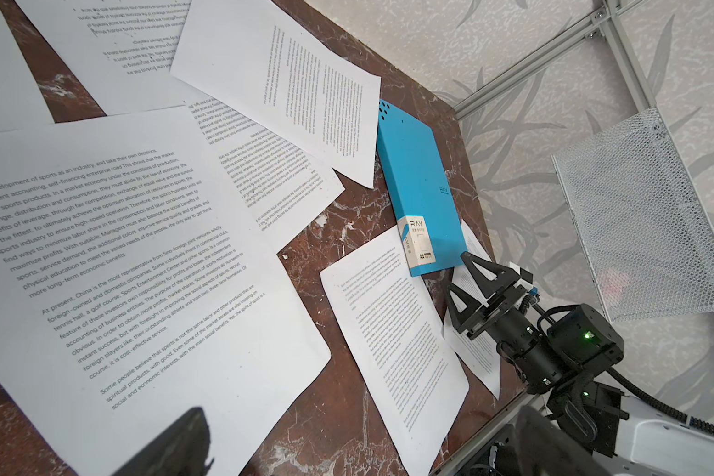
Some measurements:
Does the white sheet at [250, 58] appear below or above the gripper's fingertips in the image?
Above
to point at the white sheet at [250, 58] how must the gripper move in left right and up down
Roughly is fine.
Left 14 centimeters, up 11 centimeters
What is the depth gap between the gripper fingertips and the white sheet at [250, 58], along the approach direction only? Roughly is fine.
40 centimeters
